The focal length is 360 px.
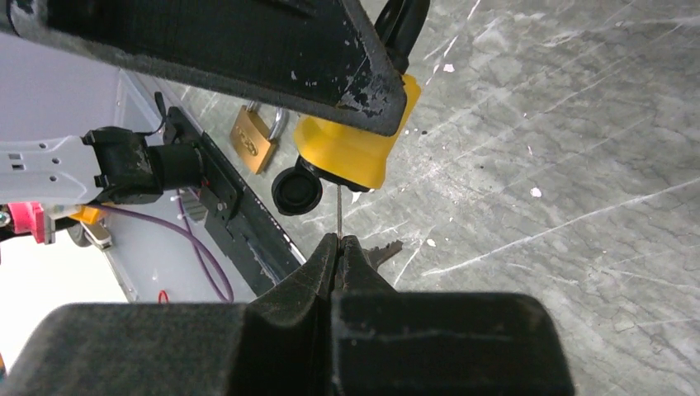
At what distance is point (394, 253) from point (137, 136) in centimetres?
34.2

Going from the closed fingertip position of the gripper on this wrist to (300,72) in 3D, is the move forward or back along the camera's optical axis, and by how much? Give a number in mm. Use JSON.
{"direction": "back", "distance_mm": 60}

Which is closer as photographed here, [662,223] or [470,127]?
[662,223]

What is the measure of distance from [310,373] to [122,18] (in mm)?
80

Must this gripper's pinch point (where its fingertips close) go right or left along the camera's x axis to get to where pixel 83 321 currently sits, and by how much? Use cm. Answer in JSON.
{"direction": "left", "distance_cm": 1.9}

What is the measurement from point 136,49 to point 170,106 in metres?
0.55

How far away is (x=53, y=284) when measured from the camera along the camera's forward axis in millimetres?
2264

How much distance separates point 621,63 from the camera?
20.8 cm

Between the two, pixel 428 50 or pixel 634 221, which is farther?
pixel 428 50

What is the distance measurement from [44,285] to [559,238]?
2.94 meters

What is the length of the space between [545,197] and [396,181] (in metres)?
0.12

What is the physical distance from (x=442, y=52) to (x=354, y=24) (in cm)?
21.0

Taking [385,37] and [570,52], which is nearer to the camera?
[385,37]

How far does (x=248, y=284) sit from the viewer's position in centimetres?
49.4

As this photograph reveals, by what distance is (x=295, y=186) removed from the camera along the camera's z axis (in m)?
0.16

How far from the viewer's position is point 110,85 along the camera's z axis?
0.65 m

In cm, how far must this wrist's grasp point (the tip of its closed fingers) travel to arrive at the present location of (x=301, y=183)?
3.3

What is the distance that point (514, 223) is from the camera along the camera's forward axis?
26.2cm

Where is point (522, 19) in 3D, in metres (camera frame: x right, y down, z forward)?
(0.111, -0.118, 0.236)

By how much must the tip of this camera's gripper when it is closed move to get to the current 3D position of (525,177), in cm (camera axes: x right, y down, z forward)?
(12.5, -3.2, 10.3)

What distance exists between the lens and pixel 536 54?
9.24 inches

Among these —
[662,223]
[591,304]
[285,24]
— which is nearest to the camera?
[285,24]

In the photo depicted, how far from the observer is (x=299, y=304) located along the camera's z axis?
7.6 cm

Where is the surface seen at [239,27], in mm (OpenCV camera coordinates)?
(-27, -39, 83)

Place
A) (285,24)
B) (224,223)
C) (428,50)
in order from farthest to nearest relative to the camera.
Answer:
(224,223) → (428,50) → (285,24)

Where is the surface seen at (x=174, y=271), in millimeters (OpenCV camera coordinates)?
(-331, 136, 648)

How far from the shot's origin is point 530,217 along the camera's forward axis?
25.5 centimetres
